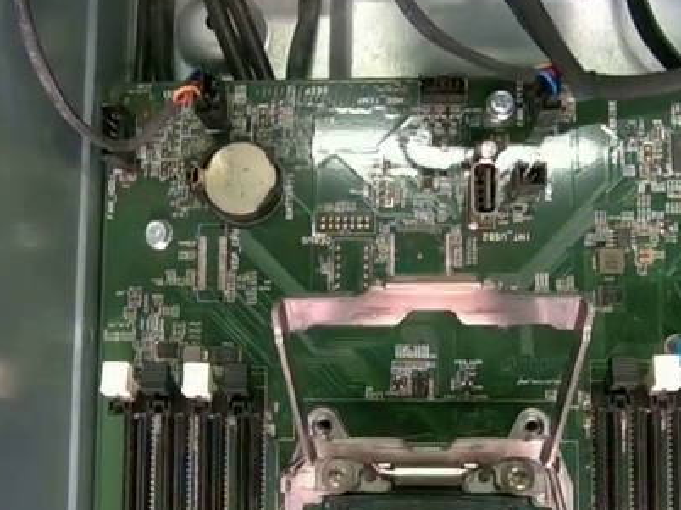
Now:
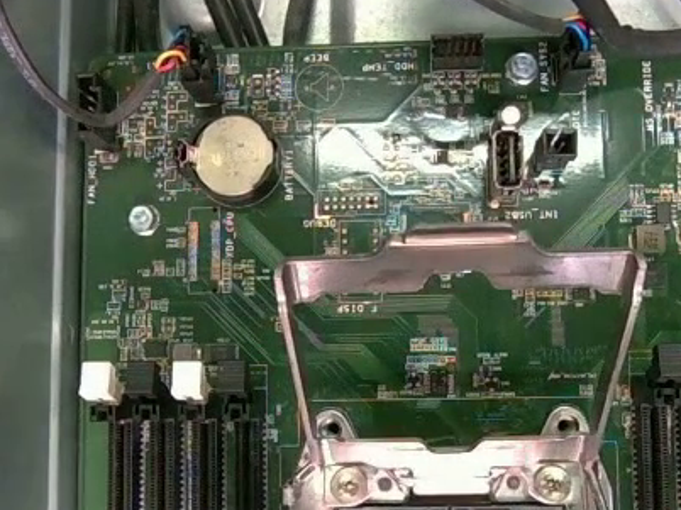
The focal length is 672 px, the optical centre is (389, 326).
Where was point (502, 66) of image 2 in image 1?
[483, 102]
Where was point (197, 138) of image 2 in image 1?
[207, 161]
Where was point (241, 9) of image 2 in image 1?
[248, 43]
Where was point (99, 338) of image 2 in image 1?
[116, 339]
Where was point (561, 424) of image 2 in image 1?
[528, 424]
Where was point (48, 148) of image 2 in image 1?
[72, 167]
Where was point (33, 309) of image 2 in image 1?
[59, 313]
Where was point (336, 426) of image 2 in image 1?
[327, 422]
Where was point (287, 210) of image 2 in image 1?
[287, 228]
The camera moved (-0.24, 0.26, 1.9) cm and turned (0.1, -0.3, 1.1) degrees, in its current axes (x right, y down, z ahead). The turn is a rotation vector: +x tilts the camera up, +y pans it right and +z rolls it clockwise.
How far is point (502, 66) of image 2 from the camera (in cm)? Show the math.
In image 1: (483, 102)
Lens distortion: small
Corrected for the turn = (483, 102) rotated by (-0.1, 0.3, -1.1) degrees = (482, 101)
Parallax in y = 101 - 66 = 35 px
Pixels from centre = 101 - 326 = -225 px
Depth = (focal length * move down - pixels from centre * move ahead) / parallax = (672 * 0.26 - (-225) * 1.9) / 35 = (174.72 - (-427.5)) / 35 = 602.22 / 35 = 17.2 cm
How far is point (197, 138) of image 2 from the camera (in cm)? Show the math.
In image 1: (207, 161)
Lens distortion: small
Corrected for the turn = (207, 161) rotated by (-0.1, 0.3, -1.1) degrees = (208, 166)
Parallax in y = 166 - 138 = 28 px
Pixels from centre = 166 - 326 = -160 px
Depth = (focal length * move down - pixels from centre * move ahead) / parallax = (672 * 0.26 - (-160) * 1.9) / 28 = (174.72 - (-304)) / 28 = 478.72 / 28 = 17.1 cm
